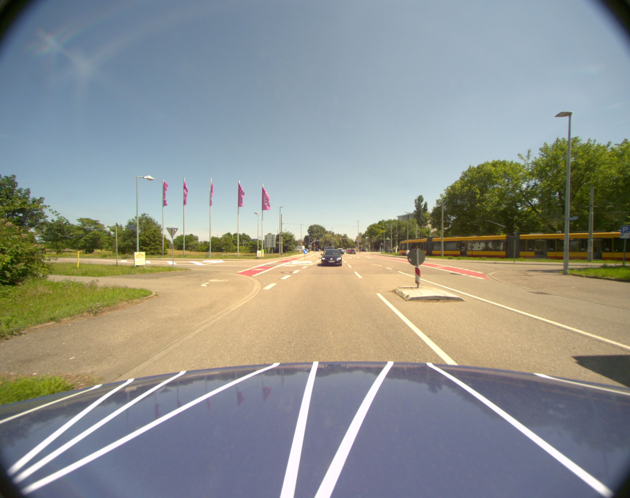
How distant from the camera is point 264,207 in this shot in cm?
3627

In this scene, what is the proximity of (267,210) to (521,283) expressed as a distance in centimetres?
3219

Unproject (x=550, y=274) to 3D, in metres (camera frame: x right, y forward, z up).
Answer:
(14.20, 13.39, -1.38)

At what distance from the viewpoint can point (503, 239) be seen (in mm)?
29337

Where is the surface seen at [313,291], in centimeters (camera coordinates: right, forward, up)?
(-12, 866, -157)

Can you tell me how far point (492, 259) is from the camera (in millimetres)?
26320

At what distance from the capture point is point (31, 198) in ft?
58.6

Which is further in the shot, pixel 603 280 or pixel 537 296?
pixel 603 280

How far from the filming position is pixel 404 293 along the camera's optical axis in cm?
744

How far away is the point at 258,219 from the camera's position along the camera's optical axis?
32.7 metres

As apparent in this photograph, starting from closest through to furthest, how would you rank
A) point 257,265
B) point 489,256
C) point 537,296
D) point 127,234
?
point 537,296 → point 257,265 → point 489,256 → point 127,234

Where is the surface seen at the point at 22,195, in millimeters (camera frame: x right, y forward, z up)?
(-22031, 16599, 4176)

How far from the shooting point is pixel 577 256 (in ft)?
82.5

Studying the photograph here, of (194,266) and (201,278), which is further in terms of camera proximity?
(194,266)

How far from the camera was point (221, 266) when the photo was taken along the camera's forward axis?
64.8 feet

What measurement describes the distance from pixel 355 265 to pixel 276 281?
10.2 m

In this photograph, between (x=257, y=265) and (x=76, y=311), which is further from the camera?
(x=257, y=265)

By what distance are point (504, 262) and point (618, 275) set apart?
1551cm

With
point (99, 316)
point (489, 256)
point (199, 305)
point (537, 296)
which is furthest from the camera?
point (489, 256)

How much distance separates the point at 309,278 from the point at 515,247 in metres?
30.5

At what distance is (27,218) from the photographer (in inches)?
679

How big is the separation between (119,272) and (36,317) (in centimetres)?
1079

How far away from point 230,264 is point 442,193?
164ft
